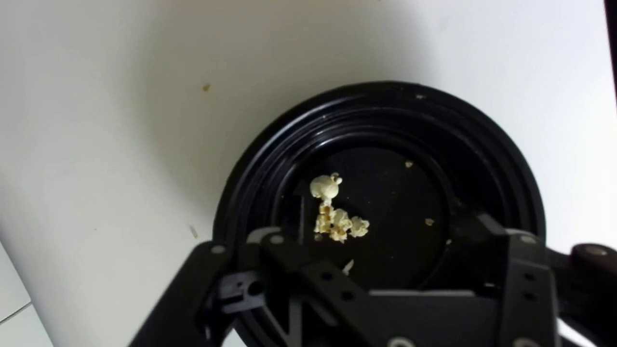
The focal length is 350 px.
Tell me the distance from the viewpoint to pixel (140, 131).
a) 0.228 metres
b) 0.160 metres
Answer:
a
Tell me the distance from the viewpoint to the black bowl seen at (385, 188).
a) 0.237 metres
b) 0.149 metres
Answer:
a
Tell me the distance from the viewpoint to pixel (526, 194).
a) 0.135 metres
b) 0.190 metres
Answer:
b
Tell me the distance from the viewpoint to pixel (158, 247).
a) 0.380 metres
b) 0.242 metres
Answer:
b
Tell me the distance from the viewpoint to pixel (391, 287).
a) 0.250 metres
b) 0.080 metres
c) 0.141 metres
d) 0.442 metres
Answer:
a
